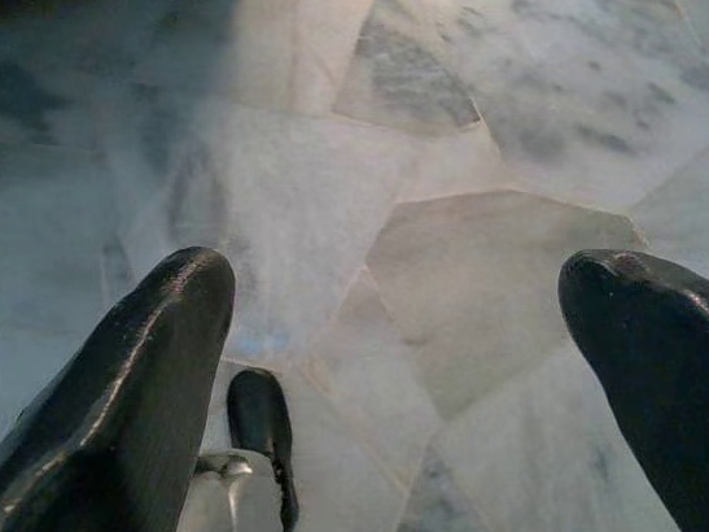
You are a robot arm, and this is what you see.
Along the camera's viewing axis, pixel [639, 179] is 701 millimetres out.
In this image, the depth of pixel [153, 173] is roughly 647 millimetres.
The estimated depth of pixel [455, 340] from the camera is 651 millimetres.
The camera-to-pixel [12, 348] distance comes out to 616 millimetres.
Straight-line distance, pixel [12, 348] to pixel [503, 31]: 754 millimetres.
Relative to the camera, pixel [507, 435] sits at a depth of 644 millimetres.
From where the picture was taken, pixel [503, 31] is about 706 millimetres away.
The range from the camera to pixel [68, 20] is 716 millimetres.
